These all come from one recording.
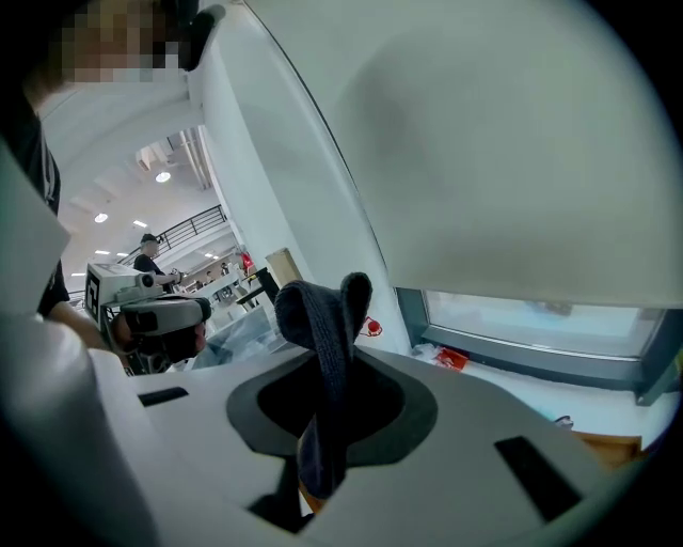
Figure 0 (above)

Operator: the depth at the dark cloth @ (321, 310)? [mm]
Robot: 89 mm.
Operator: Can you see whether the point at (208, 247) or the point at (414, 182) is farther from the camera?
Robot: The point at (208, 247).
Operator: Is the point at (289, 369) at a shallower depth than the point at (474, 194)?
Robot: Yes.
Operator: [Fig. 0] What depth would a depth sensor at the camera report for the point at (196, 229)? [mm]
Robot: 5314 mm.
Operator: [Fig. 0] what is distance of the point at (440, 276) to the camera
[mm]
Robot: 352 mm.
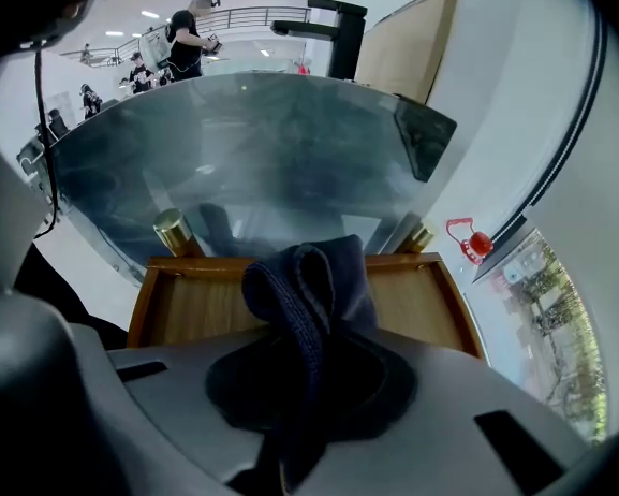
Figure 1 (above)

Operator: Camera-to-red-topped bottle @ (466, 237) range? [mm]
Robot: 168 mm.
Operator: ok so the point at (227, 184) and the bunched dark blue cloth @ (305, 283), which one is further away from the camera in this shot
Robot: The point at (227, 184).
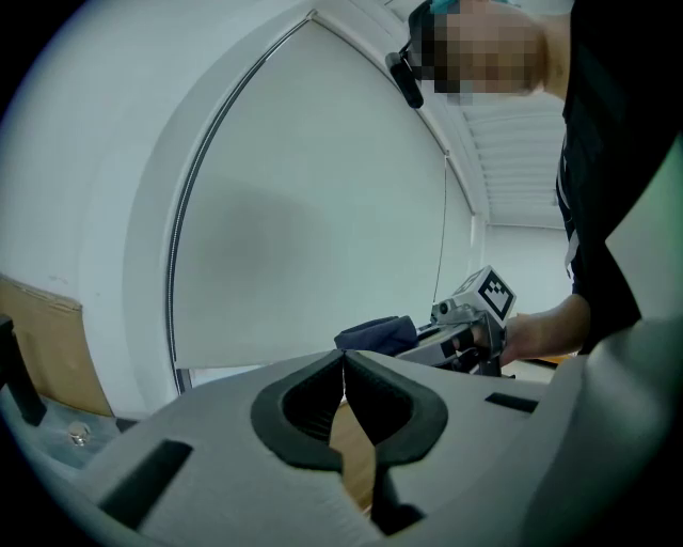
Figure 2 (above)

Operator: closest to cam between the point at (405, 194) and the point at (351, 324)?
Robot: The point at (351, 324).
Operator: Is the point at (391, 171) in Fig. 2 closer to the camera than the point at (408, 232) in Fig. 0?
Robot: No.
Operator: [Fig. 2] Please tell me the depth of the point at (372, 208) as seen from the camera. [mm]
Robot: 738 mm.
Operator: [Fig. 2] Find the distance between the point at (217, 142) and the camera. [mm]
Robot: 329 mm.
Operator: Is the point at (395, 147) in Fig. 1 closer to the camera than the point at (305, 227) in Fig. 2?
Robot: Yes.
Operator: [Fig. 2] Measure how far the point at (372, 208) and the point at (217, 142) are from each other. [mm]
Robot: 663 mm.
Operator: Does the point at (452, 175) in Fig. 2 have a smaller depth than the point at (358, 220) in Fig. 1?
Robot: No.
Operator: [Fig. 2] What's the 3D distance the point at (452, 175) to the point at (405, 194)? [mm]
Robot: 1446 mm.
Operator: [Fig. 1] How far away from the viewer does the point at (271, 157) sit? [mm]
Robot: 109 mm.
